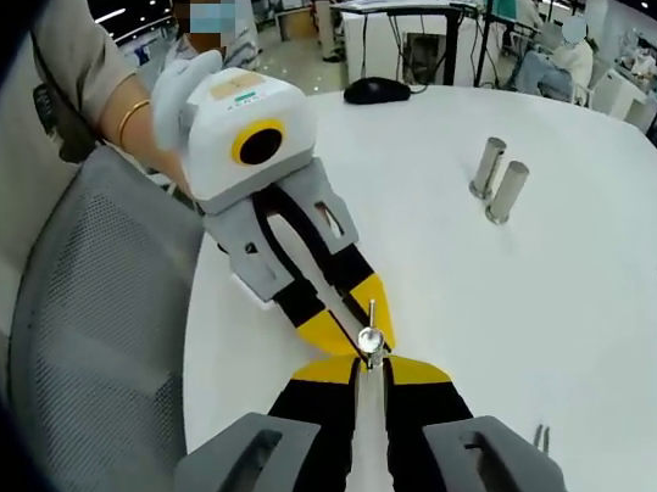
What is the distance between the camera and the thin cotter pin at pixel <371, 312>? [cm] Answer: 14.0 cm
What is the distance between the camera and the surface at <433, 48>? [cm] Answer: 170.7 cm
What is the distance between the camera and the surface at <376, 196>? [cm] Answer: 25.2 cm
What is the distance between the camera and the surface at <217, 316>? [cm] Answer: 20.9 cm
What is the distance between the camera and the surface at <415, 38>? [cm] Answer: 170.8 cm
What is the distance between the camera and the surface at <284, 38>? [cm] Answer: 387.7 cm
